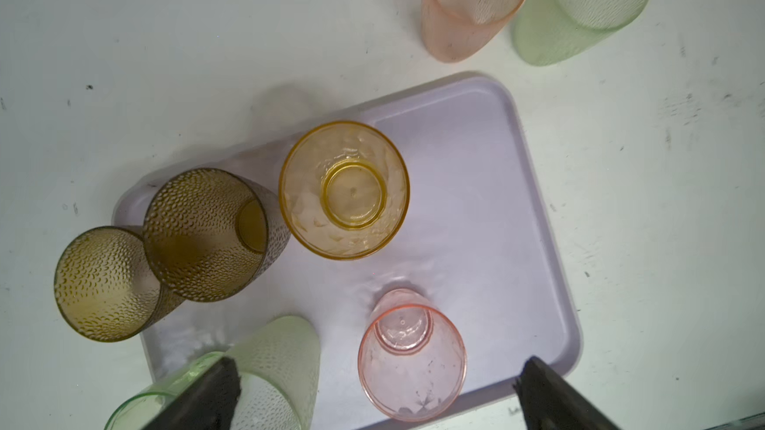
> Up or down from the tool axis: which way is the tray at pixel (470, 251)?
down
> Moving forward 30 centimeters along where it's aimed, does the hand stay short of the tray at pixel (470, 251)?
no
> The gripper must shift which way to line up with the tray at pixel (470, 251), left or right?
right
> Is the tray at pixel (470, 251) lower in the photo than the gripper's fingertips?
no
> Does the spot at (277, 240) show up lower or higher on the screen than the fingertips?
higher
